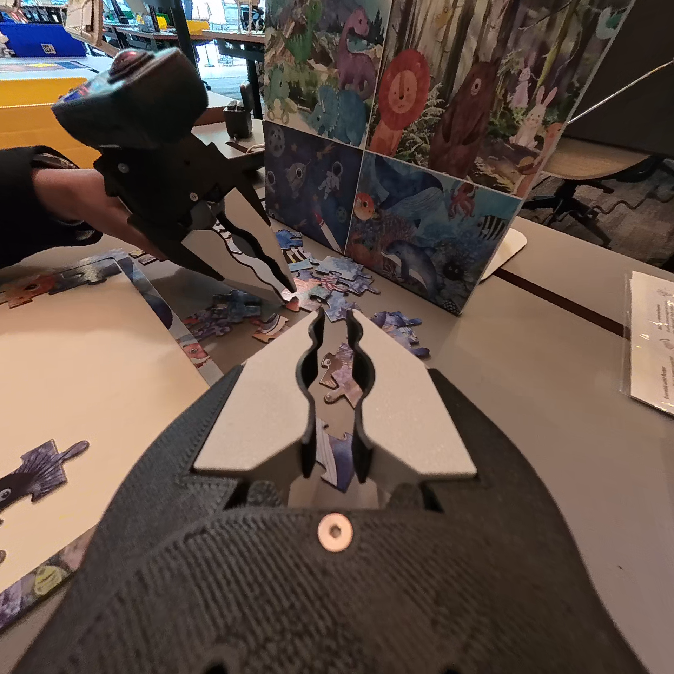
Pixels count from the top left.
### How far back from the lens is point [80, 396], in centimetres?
20.6 centimetres.

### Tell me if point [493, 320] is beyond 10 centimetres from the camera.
Yes.

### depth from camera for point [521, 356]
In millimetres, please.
251 millimetres.

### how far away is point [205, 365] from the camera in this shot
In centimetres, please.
23.0 centimetres.

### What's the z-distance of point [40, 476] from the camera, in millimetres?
170 millimetres.

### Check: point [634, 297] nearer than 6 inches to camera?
No.

